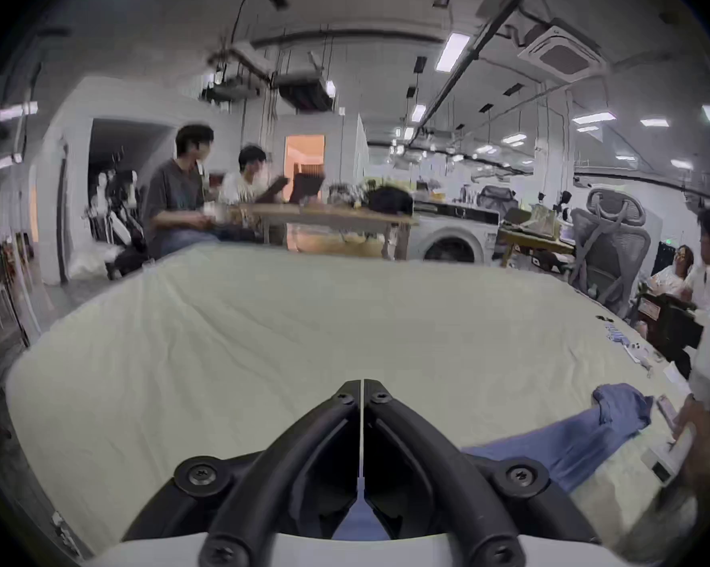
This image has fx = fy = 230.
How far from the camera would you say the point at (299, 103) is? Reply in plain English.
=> The range from the camera to the point at (299, 103) is 4.3 meters.
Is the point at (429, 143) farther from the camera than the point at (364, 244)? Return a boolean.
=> true
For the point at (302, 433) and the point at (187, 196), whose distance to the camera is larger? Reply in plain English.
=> Checking the point at (302, 433) against the point at (187, 196), the farther from the camera turns out to be the point at (187, 196).
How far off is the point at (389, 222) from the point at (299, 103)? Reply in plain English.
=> A straight line from the point at (299, 103) to the point at (389, 222) would be 5.3 meters long.
